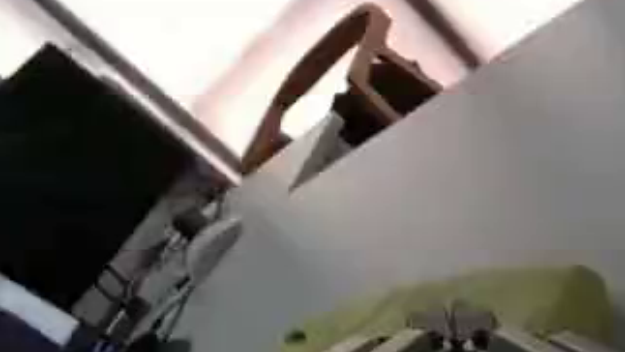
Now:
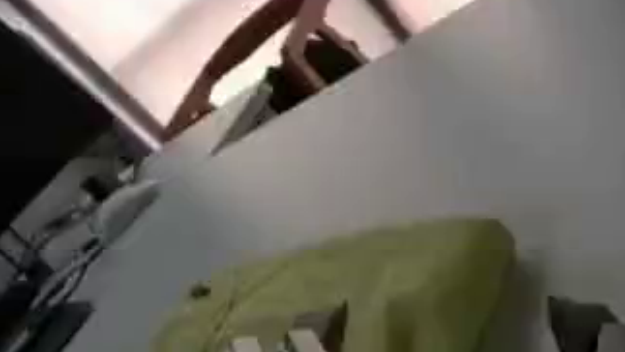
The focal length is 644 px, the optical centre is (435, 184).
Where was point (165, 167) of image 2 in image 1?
[246, 203]
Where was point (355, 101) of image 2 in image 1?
[429, 134]
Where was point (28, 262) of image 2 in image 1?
[127, 299]
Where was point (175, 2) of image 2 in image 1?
[244, 38]
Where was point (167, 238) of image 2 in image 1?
[256, 275]
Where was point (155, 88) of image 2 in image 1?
[229, 120]
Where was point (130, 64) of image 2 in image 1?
[205, 98]
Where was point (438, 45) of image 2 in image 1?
[507, 73]
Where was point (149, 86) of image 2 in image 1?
[224, 118]
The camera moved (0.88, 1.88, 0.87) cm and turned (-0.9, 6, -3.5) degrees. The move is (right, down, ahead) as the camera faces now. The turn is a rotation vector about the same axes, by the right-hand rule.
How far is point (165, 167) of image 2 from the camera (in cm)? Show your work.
In image 1: (246, 203)
Lens distortion: small
With the camera's turn undone = (246, 203) rotated by (0.9, -6, 3.5) degrees = (170, 179)
Parallax in y = 179 - 167 = 12 px
Pixels from centre = 179 - 184 = -5 px
Depth = (focal length * move down - pixels from centre * move ahead) / parallax = (644 * 1.88 - (-5) * 0.87) / 12 = (1210.72 - (-4.35)) / 12 = 1215.07 / 12 = 101.3 cm
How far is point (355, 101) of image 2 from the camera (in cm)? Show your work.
In image 1: (429, 134)
Lens distortion: small
With the camera's turn undone = (429, 134) rotated by (0.9, -6, 3.5) degrees = (365, 121)
Parallax in y = 121 - 101 = 20 px
Pixels from centre = 121 - 184 = -63 px
Depth = (focal length * move down - pixels from centre * move ahead) / parallax = (644 * 1.88 - (-63) * 0.87) / 20 = (1210.72 - (-54.81)) / 20 = 1265.53 / 20 = 63.3 cm
